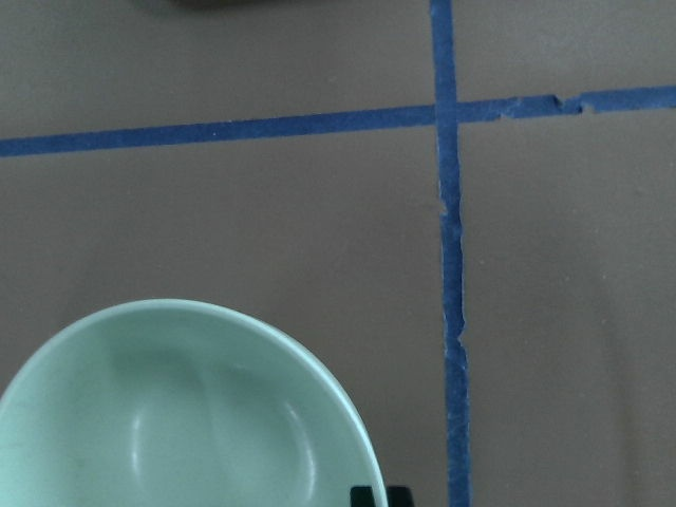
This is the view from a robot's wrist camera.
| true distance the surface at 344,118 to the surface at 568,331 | 139 millimeters. |
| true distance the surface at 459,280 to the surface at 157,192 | 155 millimeters. |
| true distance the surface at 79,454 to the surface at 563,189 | 230 millimeters. |
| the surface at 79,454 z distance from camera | 193 millimeters. |
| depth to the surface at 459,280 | 219 millimeters. |
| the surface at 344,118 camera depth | 235 millimeters. |
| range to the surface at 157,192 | 249 millimeters. |
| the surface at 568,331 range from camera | 210 millimeters. |
